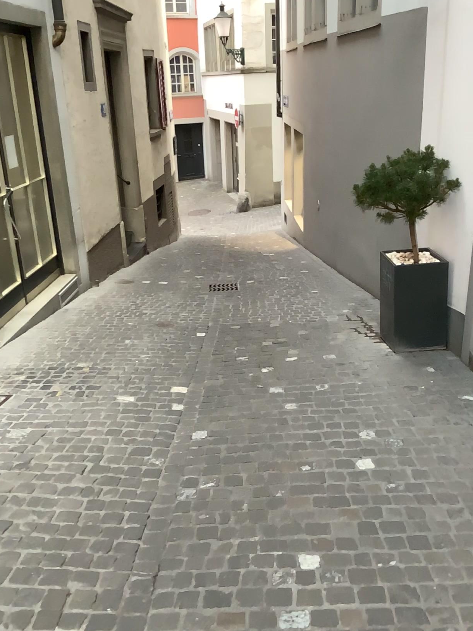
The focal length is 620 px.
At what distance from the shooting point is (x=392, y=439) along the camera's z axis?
10.9 feet

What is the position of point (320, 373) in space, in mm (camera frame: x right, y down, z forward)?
(597, 409, 4418)

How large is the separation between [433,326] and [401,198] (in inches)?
40.1

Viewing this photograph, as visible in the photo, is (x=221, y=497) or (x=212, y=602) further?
(x=221, y=497)

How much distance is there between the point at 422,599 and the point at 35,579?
1405mm

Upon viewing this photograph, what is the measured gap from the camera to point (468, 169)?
4024 mm

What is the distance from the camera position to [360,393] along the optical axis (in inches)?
157

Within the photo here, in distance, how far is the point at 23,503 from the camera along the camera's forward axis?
9.30 feet

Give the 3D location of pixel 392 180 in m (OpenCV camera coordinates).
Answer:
(1.17, -1.01, 4.61)

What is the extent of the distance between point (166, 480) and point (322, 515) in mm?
809

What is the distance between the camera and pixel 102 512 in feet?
9.07

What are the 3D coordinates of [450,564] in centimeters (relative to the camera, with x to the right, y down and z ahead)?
(79, 92, 229)

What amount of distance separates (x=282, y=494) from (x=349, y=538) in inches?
17.5

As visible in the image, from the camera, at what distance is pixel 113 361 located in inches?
188

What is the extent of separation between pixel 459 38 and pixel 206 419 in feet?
10.2

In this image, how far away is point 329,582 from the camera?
7.35 ft

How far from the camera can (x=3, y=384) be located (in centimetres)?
433

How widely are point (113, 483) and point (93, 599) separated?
2.64 feet

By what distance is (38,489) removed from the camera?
2.95 m
